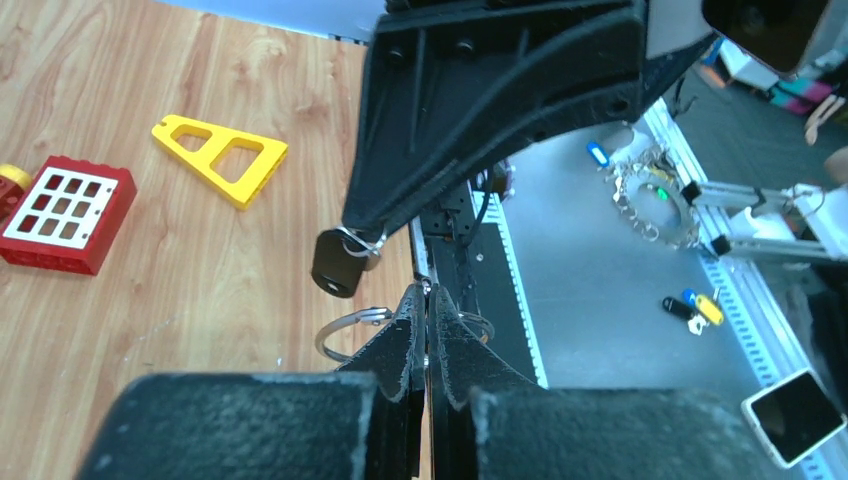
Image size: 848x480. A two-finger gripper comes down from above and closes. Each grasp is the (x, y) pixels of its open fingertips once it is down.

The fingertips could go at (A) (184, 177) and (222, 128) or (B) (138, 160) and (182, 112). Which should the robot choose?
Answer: A

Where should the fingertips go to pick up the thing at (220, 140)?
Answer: [[145, 134], [229, 163]]

